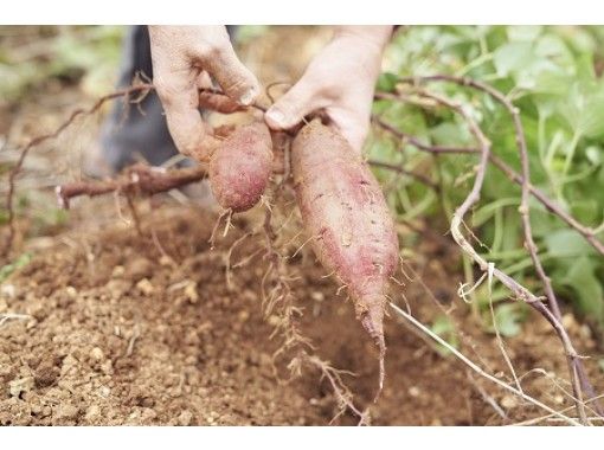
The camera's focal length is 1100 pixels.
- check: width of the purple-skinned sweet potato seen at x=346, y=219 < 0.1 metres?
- Yes.
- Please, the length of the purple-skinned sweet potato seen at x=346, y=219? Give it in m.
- 0.25 metres.
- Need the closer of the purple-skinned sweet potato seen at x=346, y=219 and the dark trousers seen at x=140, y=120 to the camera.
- The purple-skinned sweet potato.
